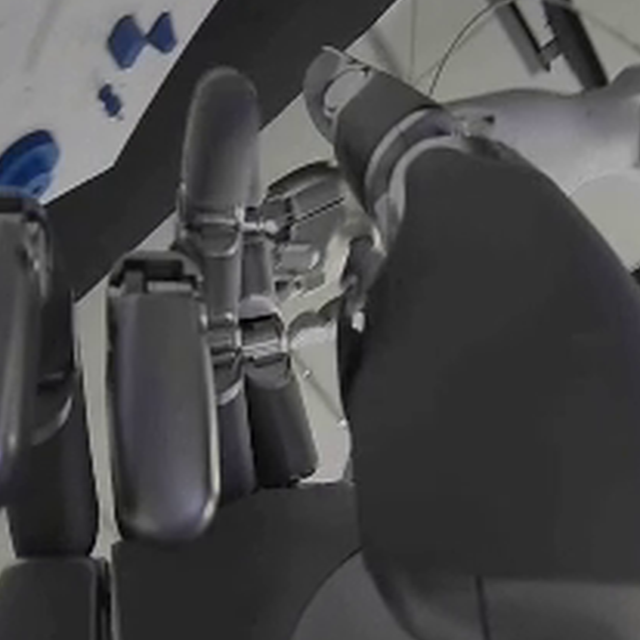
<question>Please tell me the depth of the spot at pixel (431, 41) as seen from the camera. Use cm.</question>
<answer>approx. 133.8 cm</answer>
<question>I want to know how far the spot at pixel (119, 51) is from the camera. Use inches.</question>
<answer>approx. 8.2 in</answer>
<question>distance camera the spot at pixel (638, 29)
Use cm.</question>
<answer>approx. 91.9 cm</answer>
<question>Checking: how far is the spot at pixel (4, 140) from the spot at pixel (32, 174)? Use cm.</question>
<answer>approx. 3.4 cm</answer>
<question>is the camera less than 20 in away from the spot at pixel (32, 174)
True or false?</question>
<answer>true</answer>
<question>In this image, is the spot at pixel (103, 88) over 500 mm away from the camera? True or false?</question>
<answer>false</answer>
